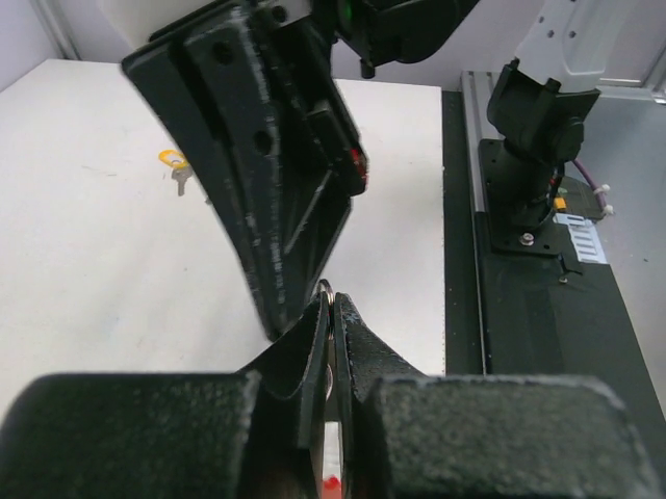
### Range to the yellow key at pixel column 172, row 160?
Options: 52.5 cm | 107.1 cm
52.5 cm

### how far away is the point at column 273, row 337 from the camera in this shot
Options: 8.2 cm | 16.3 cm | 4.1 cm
16.3 cm

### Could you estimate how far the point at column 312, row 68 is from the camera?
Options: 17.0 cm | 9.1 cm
17.0 cm

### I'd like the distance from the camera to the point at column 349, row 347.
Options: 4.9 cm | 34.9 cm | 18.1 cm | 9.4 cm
9.4 cm

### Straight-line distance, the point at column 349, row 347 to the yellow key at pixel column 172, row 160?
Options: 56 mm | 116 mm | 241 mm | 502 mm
502 mm

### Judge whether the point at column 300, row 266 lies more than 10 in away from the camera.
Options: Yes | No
No

